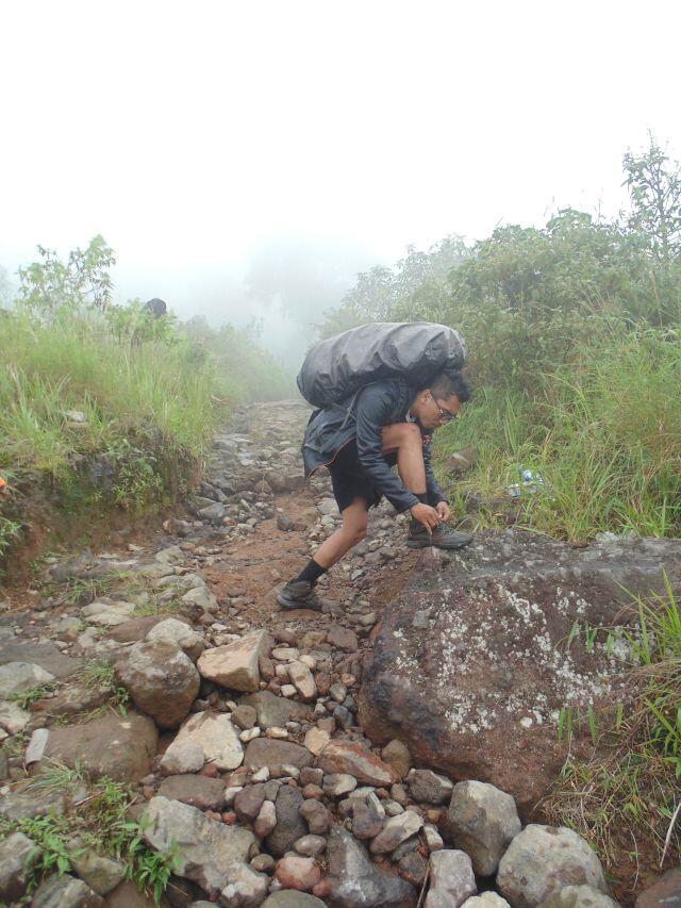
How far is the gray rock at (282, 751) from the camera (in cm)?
183.9
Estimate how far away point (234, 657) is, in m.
2.082
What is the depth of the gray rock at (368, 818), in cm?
161.6
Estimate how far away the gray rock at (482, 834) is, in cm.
161.2
